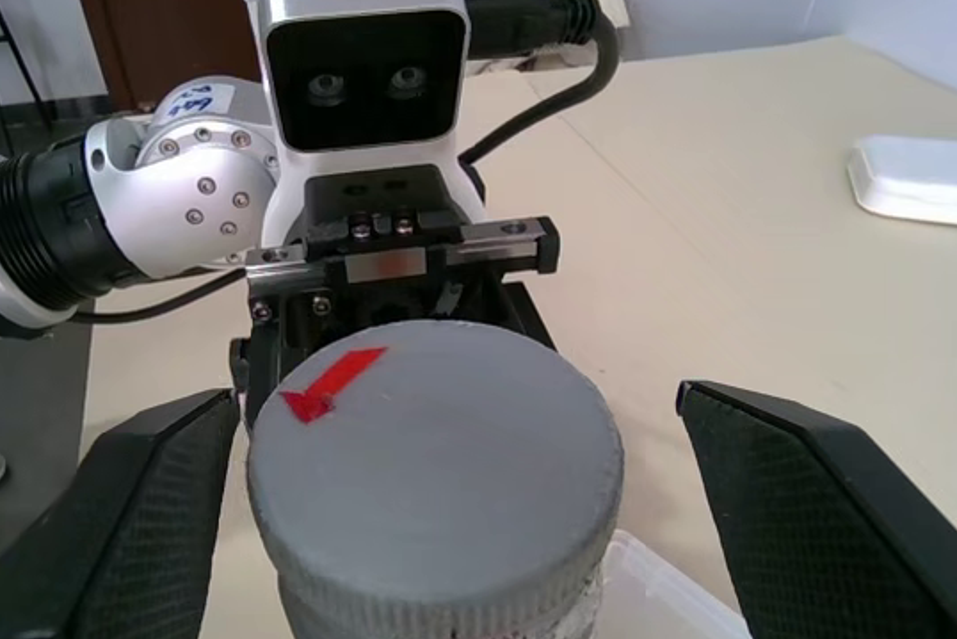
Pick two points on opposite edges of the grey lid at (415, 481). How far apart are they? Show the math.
Actual span: about 4.4 cm
Opposite edges: (249, 481), (621, 481)
Apparent span = 621 - 249 = 372 px
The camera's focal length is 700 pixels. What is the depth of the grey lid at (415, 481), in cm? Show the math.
Distance = focal length * actual span / apparent span = 700 * 4.4 / 372 = 8.3 cm
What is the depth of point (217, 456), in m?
0.089
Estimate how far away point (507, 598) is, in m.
0.071
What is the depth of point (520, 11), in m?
0.155
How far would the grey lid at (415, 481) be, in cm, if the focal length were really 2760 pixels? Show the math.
Distance = focal length * actual span / apparent span = 2760 * 4.4 / 372 = 32.6 cm
